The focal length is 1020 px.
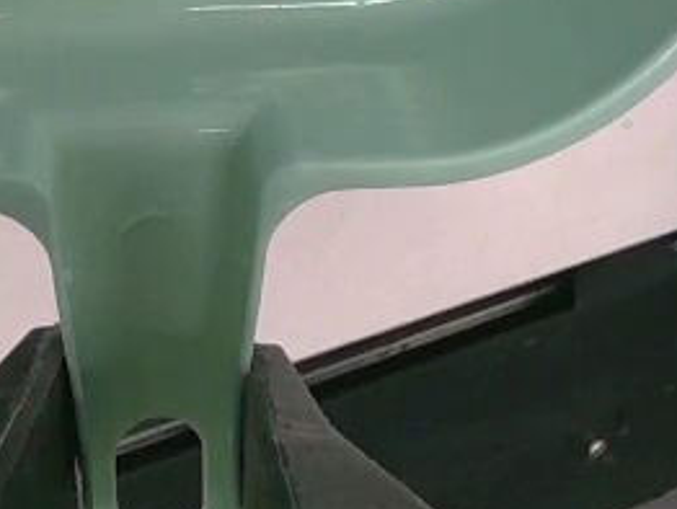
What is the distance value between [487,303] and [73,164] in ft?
1.074

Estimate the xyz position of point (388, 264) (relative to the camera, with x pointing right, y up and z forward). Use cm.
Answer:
(1.8, -0.4, 39.3)

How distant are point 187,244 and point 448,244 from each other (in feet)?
0.942

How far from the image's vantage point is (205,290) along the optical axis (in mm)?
126

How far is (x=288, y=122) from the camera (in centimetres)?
12.5

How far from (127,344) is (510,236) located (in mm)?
308

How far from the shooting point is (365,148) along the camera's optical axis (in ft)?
0.403

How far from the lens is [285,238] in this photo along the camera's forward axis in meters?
0.365

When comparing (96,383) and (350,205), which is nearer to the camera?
(96,383)

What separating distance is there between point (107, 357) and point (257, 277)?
0.071 ft

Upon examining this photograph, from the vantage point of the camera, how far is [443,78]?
13.3cm

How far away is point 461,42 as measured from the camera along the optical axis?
5.45 inches

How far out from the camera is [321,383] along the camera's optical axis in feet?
1.315

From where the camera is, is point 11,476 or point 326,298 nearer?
point 11,476

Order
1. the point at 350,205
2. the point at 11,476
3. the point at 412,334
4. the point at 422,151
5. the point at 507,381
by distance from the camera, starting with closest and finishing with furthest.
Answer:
the point at 11,476 < the point at 422,151 < the point at 350,205 < the point at 412,334 < the point at 507,381

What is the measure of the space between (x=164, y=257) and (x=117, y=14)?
0.140 ft

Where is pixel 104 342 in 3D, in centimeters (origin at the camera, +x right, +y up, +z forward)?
(-2.9, -1.1, 12.6)

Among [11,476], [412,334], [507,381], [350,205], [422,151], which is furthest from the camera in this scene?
[507,381]

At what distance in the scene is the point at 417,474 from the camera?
1.453 ft

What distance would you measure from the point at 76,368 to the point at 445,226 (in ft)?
0.933

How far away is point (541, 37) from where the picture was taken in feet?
0.437

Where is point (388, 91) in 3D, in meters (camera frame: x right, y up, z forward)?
(0.006, 0.021, 0.132)
